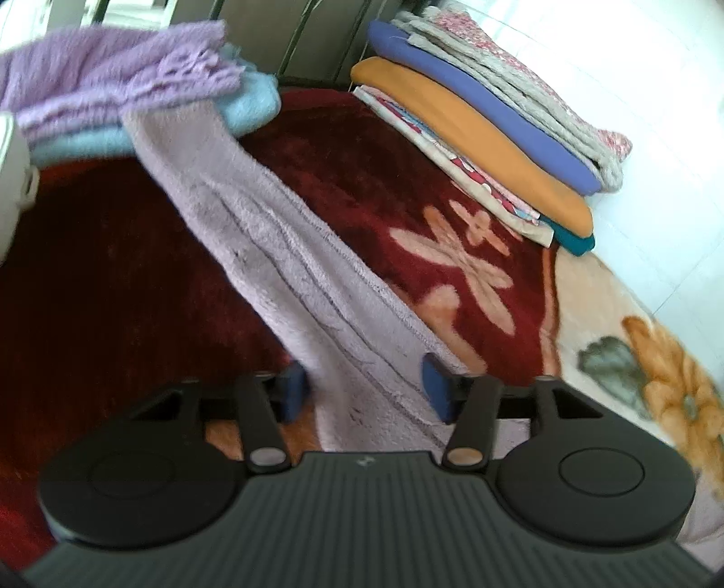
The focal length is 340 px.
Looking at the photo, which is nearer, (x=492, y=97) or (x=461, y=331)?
(x=461, y=331)

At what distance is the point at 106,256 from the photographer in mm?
125

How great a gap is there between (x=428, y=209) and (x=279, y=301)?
269mm

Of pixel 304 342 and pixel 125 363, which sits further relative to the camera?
pixel 304 342

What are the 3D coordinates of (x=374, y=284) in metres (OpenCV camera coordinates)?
(0.005, 0.004, 0.223)

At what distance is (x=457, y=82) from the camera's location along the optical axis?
447mm

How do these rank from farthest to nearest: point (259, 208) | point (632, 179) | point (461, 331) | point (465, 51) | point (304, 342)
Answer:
point (632, 179)
point (465, 51)
point (461, 331)
point (259, 208)
point (304, 342)

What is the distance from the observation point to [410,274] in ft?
0.87

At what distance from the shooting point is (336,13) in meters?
0.42

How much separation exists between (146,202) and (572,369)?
378 millimetres

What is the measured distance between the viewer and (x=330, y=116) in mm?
360

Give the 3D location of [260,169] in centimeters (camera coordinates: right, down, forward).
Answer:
(-7.4, -7.5, 21.6)

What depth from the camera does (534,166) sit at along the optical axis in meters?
0.45

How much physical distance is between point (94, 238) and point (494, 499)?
185mm

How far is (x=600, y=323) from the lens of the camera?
1.391 ft

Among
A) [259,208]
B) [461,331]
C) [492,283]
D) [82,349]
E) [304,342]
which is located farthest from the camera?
[492,283]

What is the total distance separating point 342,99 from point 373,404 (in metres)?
0.40

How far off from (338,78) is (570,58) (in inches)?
20.06

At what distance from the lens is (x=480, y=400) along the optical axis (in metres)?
0.08

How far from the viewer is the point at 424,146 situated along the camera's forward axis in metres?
0.47

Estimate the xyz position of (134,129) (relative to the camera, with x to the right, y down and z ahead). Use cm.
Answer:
(-15.1, -9.6, 16.3)

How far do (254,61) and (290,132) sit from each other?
20.3 centimetres

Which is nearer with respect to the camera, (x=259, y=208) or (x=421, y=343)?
(x=259, y=208)
